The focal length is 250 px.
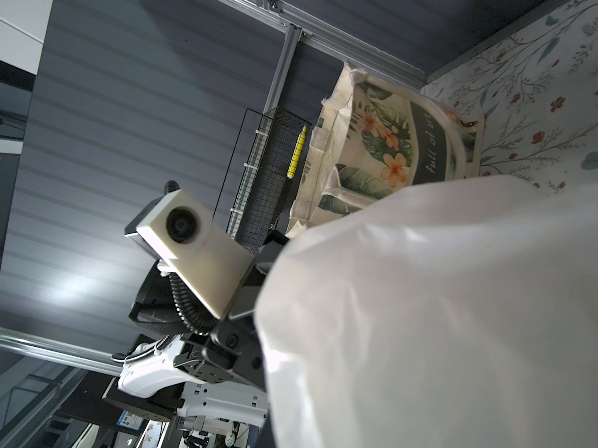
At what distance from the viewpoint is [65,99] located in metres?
0.64

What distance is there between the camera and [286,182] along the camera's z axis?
583 millimetres

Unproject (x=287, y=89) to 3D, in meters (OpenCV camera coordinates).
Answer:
(-0.032, -0.347, 0.685)

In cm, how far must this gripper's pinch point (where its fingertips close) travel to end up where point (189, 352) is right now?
27.2

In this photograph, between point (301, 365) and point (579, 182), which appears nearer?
point (301, 365)

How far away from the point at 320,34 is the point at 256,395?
2.603 ft

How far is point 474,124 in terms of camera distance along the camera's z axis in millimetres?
422

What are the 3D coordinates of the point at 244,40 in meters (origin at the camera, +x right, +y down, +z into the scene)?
(-0.144, -0.453, 0.655)

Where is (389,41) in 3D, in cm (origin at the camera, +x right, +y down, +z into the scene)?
(22.7, -42.8, 61.4)

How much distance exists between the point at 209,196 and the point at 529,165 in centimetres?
67.9

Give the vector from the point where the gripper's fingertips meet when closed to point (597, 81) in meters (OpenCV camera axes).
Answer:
(0.329, -0.196, 0.174)

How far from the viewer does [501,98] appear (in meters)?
0.39

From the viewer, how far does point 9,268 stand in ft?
2.30

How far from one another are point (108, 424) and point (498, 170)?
1.12 meters

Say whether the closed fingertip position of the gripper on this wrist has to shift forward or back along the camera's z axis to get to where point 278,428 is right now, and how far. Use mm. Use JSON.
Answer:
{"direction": "back", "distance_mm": 31}

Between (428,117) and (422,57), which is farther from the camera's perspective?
(422,57)

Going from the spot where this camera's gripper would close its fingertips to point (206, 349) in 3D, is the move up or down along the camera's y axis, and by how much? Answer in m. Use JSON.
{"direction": "down", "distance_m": 0.026}

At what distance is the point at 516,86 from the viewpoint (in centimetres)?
37.0

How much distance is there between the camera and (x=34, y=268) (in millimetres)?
707

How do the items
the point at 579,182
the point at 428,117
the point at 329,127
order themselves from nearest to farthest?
the point at 579,182, the point at 428,117, the point at 329,127

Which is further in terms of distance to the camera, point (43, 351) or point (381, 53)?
point (43, 351)

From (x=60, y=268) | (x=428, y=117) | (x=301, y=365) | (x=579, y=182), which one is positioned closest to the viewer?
(x=301, y=365)

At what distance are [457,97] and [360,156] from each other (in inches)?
14.24

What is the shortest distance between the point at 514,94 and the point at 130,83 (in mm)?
823

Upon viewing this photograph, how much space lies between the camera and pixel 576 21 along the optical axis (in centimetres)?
30.9

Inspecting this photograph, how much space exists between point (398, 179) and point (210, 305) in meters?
0.26

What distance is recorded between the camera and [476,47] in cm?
50.5
